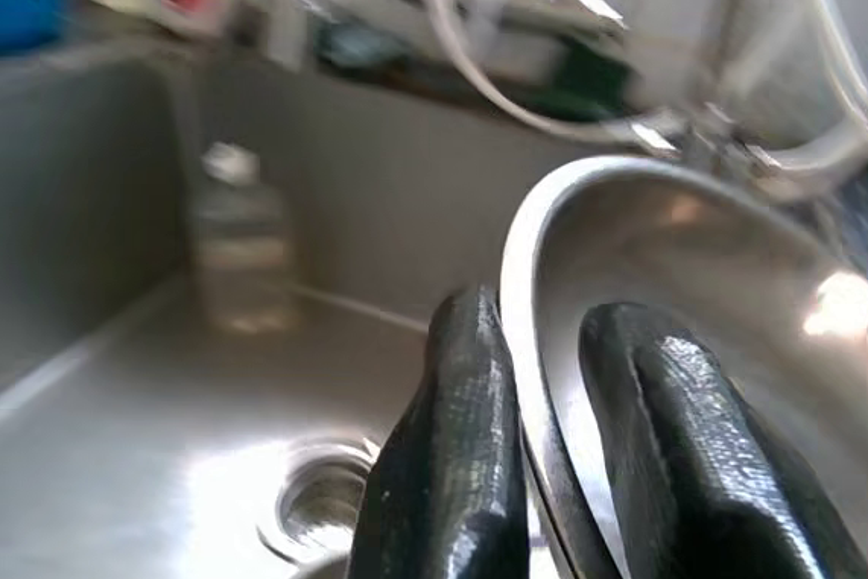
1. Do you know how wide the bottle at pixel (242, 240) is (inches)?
~3.0 inches
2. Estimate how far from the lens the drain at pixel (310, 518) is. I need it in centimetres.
~44.2 centimetres
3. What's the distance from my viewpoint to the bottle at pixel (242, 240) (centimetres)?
~50.9 centimetres
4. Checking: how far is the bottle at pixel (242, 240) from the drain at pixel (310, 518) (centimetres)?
~23.3 centimetres
